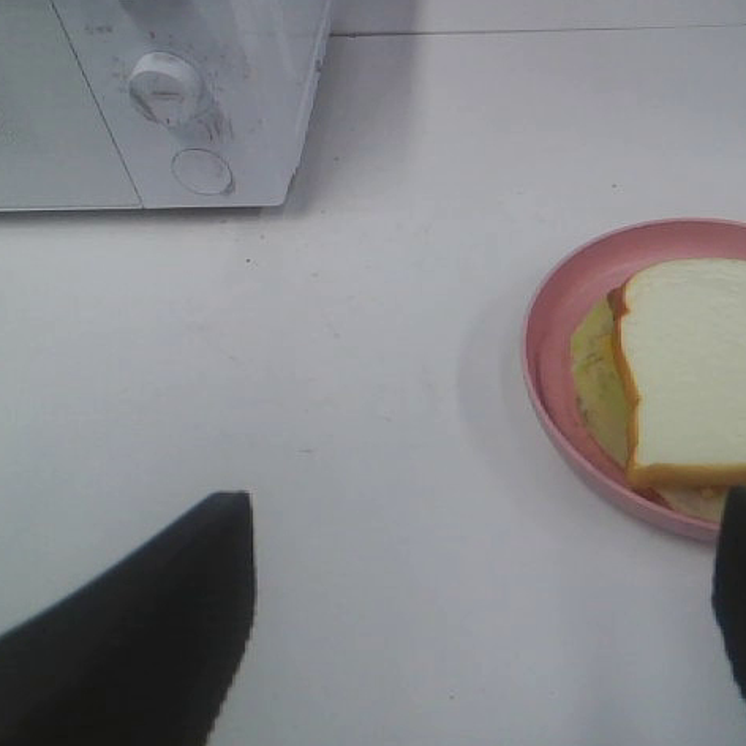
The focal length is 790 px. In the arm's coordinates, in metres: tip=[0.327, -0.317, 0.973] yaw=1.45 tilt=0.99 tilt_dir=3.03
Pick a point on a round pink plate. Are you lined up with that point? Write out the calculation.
Round pink plate: at (536, 351)
Going straight down, the gripper lands: below the image
Offset right in the image ≈ 0.032 m
Offset up in the image ≈ 0.205 m
Image right, in the arm's axes = (cos(yaw), sin(yaw)) = (cos(1.45), sin(1.45)) = (0.121, 0.993)
Image up, in the arm's axes = (-sin(yaw), cos(yaw)) = (-0.993, 0.121)
Move = offset right * image right + offset up * image up = 0.032 * (0.121, 0.993) + 0.205 * (-0.993, 0.121) = (-0.200, 0.057) m
Goal = tip + move = (0.327, -0.317) + (-0.200, 0.057) = (0.127, -0.260) m
Distance to move = sqrt((-0.200)^2 + 0.057^2) = 0.208 m
Lined up (within 0.02 m)? 0.208 >= 0.02, so no
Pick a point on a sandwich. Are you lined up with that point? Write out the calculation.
Sandwich: at (738, 372)
Going straight down, the gripper lands: below the image
Offset right in the image ≈ 0.127 m
Offset up in the image ≈ 0.167 m
Image right, in the arm's axes = (cos(yaw), sin(yaw)) = (cos(1.45), sin(1.45)) = (0.121, 0.993)
Image up, in the arm's axes = (-sin(yaw), cos(yaw)) = (-0.993, 0.121)
Move = offset right * image right + offset up * image up = 0.127 * (0.121, 0.993) + 0.167 * (-0.993, 0.121) = (-0.150, 0.146) m
Goal = tip + move = (0.327, -0.317) + (-0.150, 0.146) = (0.177, -0.171) m
Distance to move = sqrt((-0.150)^2 + 0.146^2) = 0.209 m
Lined up (within 0.02 m)? 0.209 >= 0.02, so no
